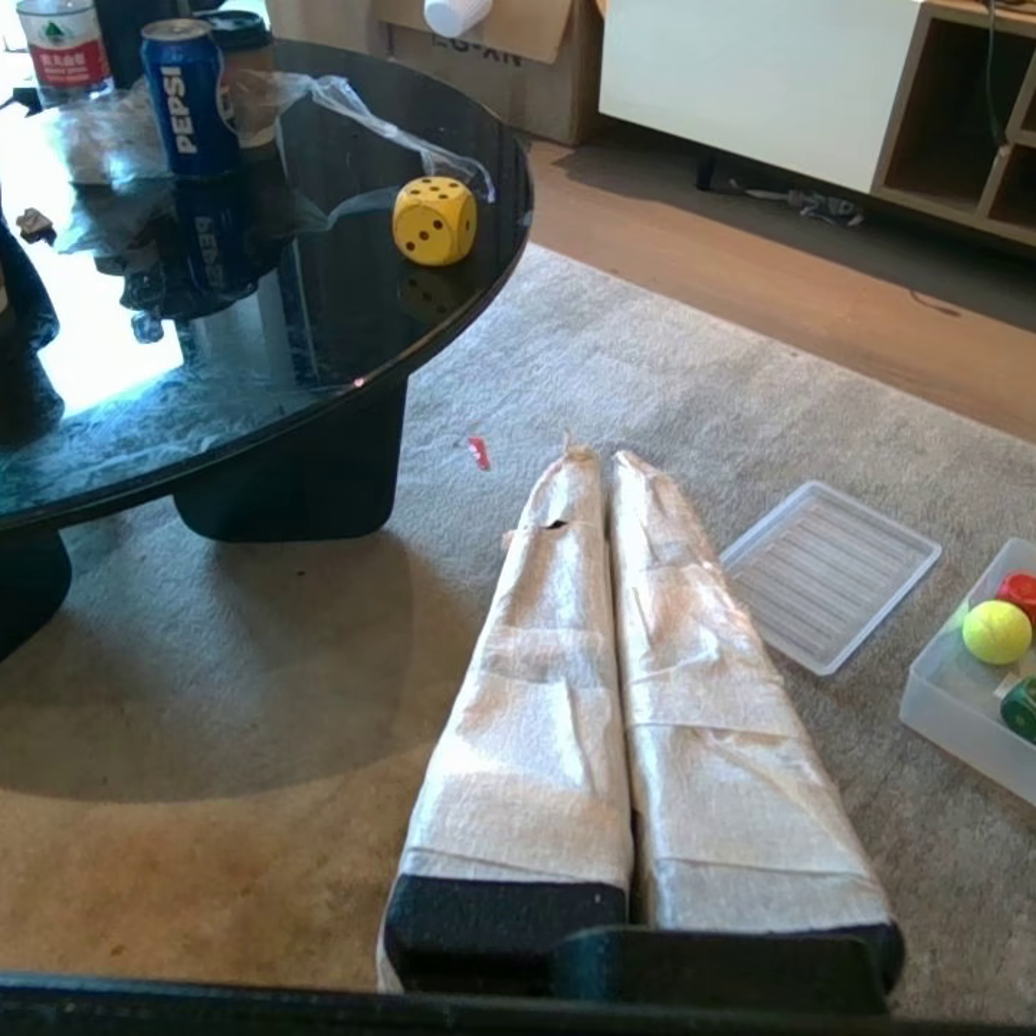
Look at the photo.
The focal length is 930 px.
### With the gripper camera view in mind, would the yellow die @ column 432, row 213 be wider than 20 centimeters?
No.

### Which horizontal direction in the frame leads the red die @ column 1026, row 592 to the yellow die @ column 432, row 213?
Left.

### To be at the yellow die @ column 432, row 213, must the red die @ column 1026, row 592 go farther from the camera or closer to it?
Closer.

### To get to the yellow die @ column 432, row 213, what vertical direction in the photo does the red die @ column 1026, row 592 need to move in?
Up.

